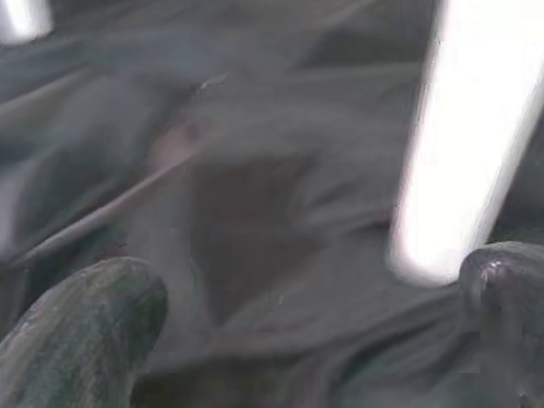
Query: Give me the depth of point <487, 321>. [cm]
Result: It's 9.1 centimeters away.
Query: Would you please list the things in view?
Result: Two dark gripper tips, a wrinkled dark sheet, a bright white bar-like object and part of another bright object are in view.
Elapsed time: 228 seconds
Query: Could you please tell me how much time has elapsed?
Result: The elapsed time is 228 seconds.
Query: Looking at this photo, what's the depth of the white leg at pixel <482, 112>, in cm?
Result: I'd estimate 13.0 centimeters.
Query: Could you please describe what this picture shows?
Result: A blurry close view shows two dark, rounded gripper tips over a wrinkled dark grey surface, with a bright white bar-like object on the right and part of another bright object in the top left corner.
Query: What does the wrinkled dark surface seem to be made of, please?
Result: Fabric or thin plastic sheeting
